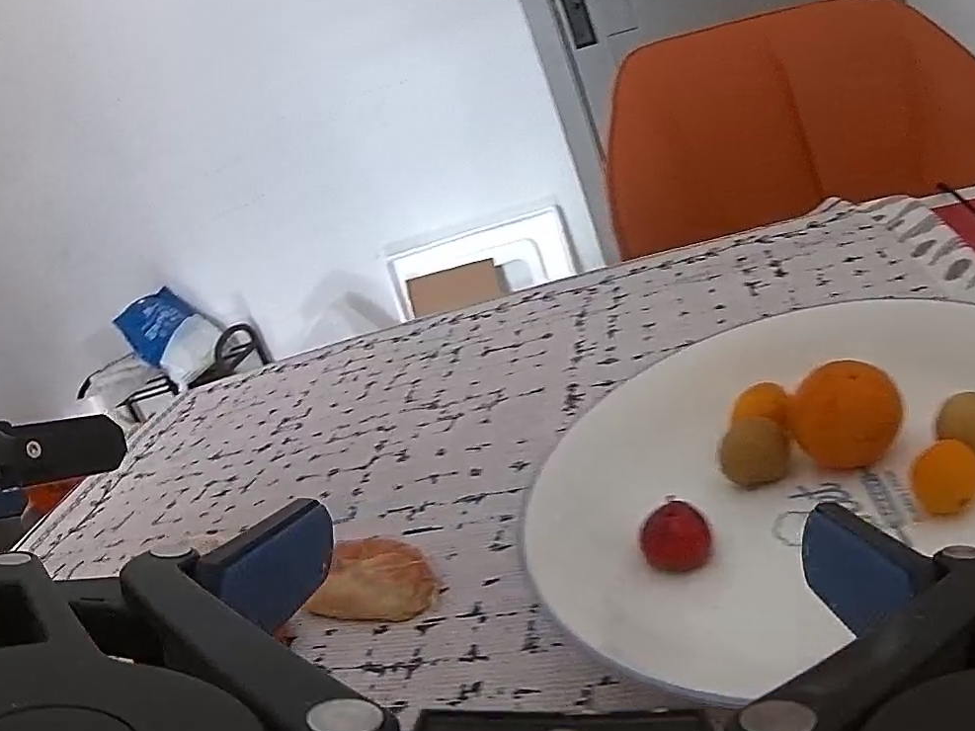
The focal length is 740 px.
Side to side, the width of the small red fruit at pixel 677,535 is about 2 centimeters.
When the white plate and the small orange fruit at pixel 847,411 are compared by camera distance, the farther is the small orange fruit.
